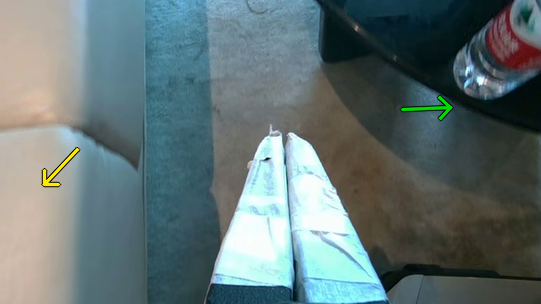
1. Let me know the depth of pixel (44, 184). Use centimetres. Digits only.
33.7
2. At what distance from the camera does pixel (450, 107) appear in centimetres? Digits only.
84.0
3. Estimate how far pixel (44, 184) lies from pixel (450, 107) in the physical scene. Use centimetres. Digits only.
85.8
